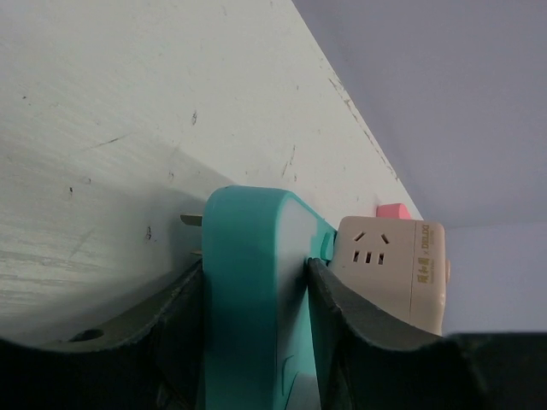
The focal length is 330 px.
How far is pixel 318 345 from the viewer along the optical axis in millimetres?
110

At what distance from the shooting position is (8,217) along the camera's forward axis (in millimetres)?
92

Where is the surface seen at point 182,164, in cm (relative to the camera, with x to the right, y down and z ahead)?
(-4.3, -2.0, 15.0)

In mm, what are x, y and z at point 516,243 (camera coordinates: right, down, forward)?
(617, 91, 855)

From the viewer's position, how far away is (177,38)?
155mm

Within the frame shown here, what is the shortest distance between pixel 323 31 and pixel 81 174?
29.7cm

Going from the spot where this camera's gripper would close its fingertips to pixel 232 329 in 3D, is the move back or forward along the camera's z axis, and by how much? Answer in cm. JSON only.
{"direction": "back", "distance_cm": 3.3}

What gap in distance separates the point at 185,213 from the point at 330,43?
279 millimetres

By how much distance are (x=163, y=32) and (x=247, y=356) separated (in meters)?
0.141

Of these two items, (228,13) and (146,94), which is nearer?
(146,94)

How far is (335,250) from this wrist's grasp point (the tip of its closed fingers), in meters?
0.049

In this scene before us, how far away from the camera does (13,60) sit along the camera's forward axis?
0.318 ft

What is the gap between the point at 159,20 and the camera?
0.147 m

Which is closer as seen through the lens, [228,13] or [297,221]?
[297,221]

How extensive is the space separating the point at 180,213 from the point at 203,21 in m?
0.104

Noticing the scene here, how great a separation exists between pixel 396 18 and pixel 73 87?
0.311 m

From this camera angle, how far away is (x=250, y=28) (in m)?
0.211

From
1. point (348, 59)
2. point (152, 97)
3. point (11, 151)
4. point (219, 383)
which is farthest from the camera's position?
point (348, 59)

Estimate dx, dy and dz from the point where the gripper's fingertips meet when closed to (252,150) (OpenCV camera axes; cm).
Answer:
(-0.8, -5.8, 5.0)

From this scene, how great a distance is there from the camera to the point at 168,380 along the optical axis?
0.271 feet

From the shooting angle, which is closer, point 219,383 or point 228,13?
point 219,383

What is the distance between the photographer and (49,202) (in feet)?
0.333

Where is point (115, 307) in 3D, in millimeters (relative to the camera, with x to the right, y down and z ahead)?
(-57, 35, 115)

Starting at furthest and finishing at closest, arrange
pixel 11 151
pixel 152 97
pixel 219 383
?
pixel 152 97, pixel 219 383, pixel 11 151

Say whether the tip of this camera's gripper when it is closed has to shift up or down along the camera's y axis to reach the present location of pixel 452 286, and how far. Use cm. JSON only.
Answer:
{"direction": "down", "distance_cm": 19.0}

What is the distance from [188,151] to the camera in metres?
0.154

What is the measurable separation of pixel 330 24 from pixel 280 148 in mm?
181
